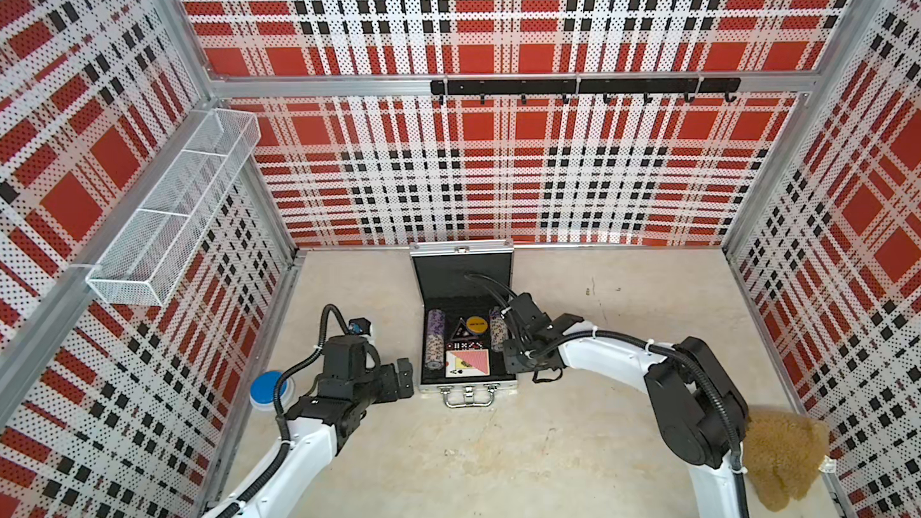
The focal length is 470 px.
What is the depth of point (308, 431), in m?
0.57
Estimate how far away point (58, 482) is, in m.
0.61
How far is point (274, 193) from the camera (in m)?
1.13
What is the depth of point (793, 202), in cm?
102.3
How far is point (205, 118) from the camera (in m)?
0.87
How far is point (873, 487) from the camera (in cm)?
82.2
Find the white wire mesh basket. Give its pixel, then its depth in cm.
(145, 264), 69.3 cm
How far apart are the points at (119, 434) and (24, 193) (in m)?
0.36
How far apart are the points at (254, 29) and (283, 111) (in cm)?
15.8
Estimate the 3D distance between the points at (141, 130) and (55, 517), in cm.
57.5
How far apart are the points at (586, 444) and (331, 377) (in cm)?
50.5
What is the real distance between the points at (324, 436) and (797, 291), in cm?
99.4
